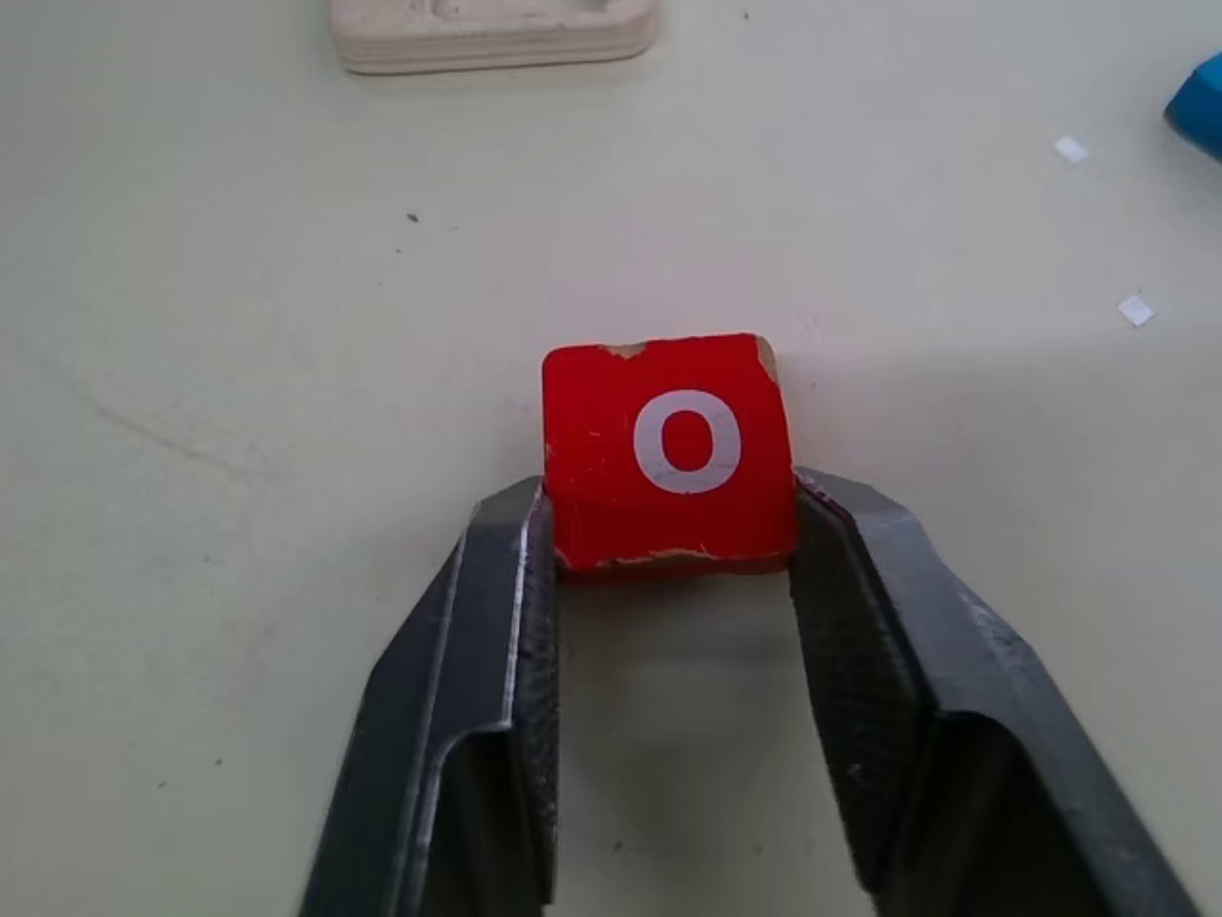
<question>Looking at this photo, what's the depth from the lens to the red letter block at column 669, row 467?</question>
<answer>9.5 cm.</answer>
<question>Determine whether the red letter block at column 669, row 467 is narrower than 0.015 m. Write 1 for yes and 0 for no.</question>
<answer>0</answer>
